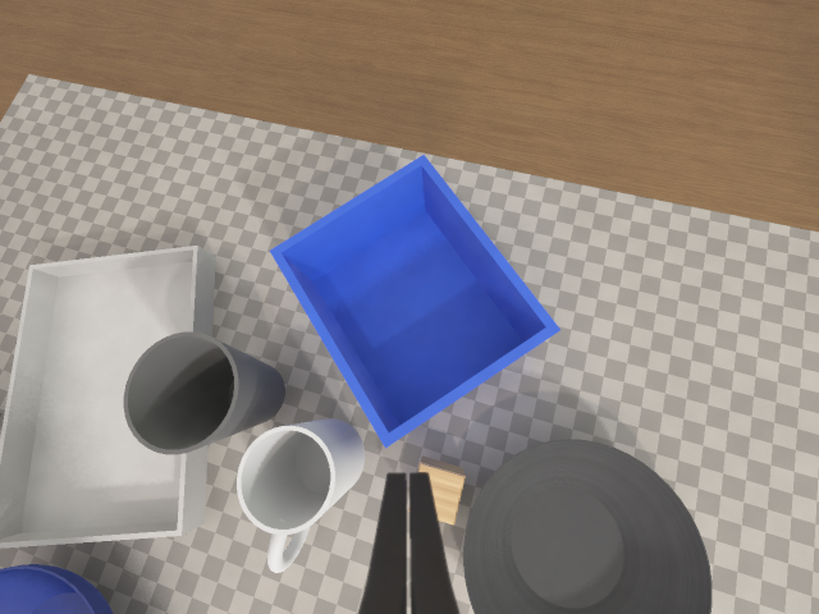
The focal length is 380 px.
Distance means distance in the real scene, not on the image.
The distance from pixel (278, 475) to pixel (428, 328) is 17 cm.
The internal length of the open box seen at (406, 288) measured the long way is 16 cm.
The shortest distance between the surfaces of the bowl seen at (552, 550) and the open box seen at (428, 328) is 6 cm.
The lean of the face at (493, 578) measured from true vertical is 49 degrees.
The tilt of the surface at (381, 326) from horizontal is 0 degrees.
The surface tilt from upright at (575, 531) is 90 degrees.
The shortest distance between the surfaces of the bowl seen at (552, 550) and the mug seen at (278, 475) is 9 cm.
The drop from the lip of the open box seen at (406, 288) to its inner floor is 8 cm.
